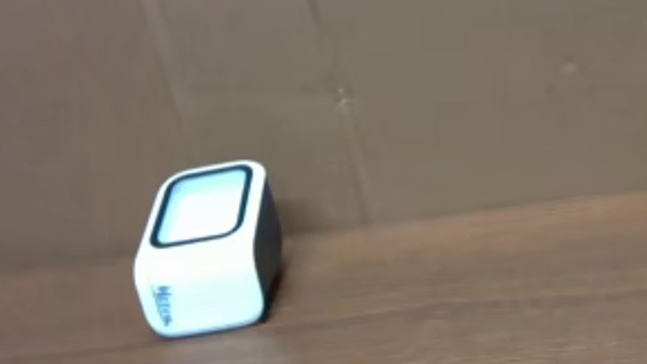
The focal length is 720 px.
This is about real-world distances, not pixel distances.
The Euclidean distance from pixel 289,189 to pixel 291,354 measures 8.3 inches.
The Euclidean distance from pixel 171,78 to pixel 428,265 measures 11.0 inches.
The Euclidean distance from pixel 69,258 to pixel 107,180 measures 4.1 inches.
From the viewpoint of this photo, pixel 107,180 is 28.4 inches away.
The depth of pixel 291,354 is 19.2 inches.
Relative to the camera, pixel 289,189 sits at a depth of 26.4 inches.
